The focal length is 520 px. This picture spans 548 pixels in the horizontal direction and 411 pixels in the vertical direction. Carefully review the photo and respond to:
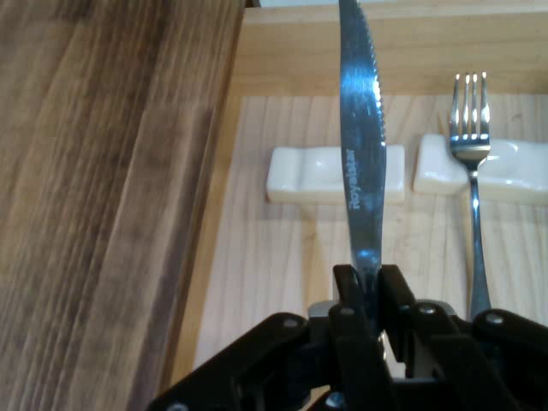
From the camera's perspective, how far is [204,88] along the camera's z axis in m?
0.339

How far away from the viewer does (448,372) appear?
0.339 feet

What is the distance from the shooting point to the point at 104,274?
0.299 m

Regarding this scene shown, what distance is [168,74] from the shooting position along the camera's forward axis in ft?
1.149

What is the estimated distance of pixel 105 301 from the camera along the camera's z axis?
292 mm

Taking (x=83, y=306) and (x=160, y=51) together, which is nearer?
(x=83, y=306)

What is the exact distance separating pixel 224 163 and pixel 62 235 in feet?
0.531

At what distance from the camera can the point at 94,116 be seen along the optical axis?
349 millimetres

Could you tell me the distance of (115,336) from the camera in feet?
0.927

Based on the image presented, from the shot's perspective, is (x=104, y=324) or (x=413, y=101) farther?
(x=413, y=101)

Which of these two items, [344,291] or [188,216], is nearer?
[344,291]

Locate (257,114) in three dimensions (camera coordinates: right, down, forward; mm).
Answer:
(-15, -80, 455)

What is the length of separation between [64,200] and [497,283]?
29.0 cm

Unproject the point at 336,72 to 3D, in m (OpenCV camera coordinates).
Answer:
(0.049, -0.107, 0.416)

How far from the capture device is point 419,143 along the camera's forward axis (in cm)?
39.7

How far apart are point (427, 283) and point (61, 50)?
0.312 m

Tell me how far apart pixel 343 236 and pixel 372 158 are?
22.4 cm
